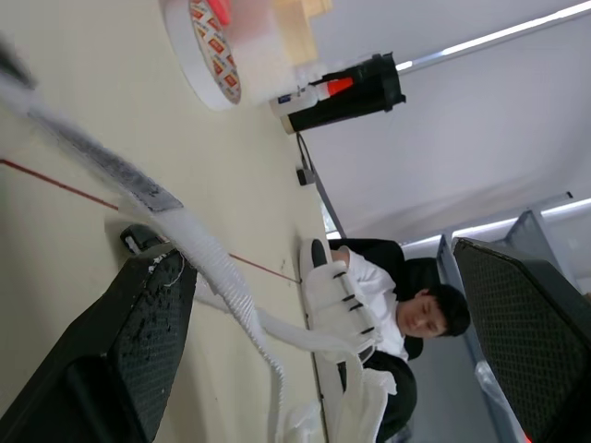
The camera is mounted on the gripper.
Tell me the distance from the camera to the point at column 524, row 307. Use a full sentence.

The distance between the camera and the point at column 524, row 307 comes out to 7.1 cm.

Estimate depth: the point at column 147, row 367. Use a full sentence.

The camera is separated from the point at column 147, row 367 by 6.7 cm.

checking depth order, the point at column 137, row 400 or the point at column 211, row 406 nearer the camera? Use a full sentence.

Of the point at column 137, row 400 and the point at column 211, row 406, the one in front from the camera's view is the point at column 137, row 400.

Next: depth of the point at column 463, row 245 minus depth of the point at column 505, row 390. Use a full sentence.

Taking the point at column 505, row 390 as the reference, the point at column 463, row 245 is farther away by 2.3 cm.

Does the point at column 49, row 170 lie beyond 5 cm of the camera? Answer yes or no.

Yes.

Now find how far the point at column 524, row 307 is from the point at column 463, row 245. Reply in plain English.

Straight-line distance, the point at column 463, row 245 to the point at column 524, row 307: 3.1 cm.

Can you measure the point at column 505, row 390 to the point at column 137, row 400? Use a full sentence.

The point at column 137, row 400 lies at a distance from the point at column 505, row 390 of about 7.5 cm.

